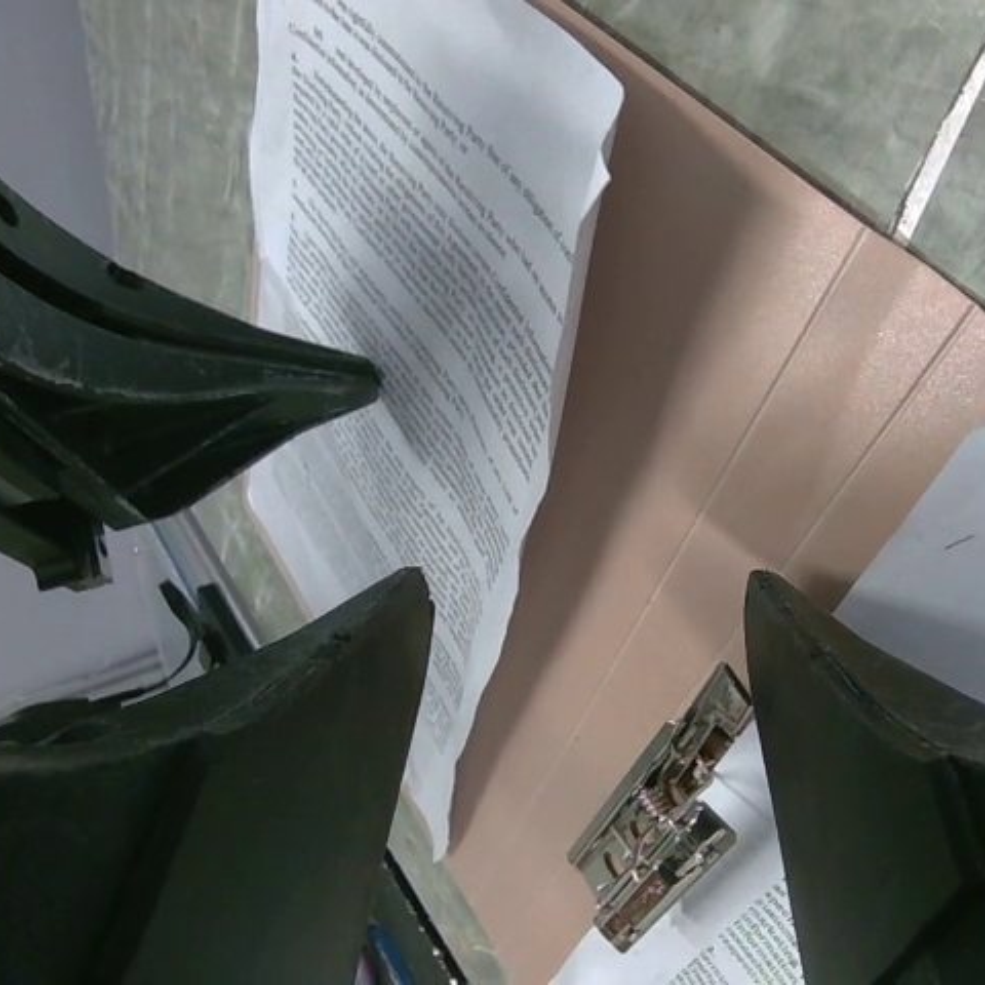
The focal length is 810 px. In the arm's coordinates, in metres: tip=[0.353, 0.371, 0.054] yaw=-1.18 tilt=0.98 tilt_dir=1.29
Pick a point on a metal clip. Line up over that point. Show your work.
Metal clip: at (653, 840)
Spot straight below the gripper: (708, 543)
Gap right in the image ≈ -0.001 m
Gap up in the image ≈ -0.071 m
Image right, in the arm's axes = (cos(yaw), sin(yaw)) = (cos(-1.18), sin(-1.18)) = (0.381, -0.925)
Image up, in the arm's axes = (-sin(yaw), cos(yaw)) = (0.925, 0.381)
Move = gap right × image right + gap up × image up = -0.001 × (0.381, -0.925) + (-0.071) × (0.925, 0.381) = (-0.066, -0.026) m
Target = tip + move = (0.353, 0.371) + (-0.066, -0.026) = (0.287, 0.345) m
Length of the move = √((-0.066)² + (-0.026)²) = 0.071 m
Lined up to begin with (within 0.02 m)? 0.071 ≥ 0.02, so no
